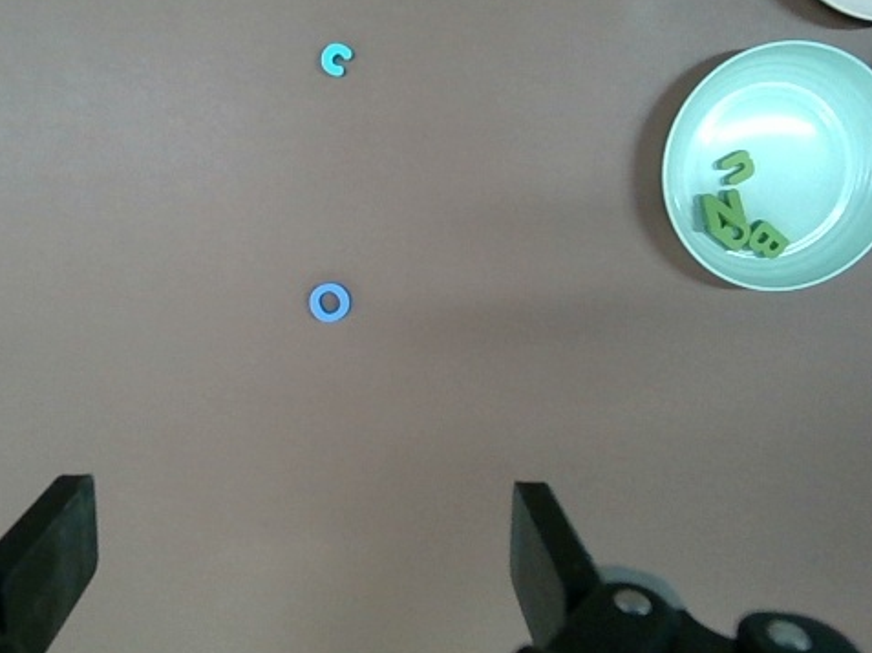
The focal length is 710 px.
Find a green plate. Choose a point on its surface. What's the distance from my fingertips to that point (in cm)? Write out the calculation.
Where the fingertips would meet: pixel (305, 515), depth ≈ 16.4 cm
Green plate: pixel (816, 121), depth ≈ 57.6 cm
Ahead = object depth - fingertip depth = 57.6 - 16.4 = 41.2 cm
Right of the fingertips ≈ 39.3 cm
Down from the fingertips ≈ -16.5 cm
Straight-line distance = √(ahead² + right² + down²) = √(41.2² + 39.3² + (-16.5)²) = 59.3 cm
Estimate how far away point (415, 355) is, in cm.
60.0
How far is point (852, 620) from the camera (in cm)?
63.7
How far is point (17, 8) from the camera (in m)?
0.558
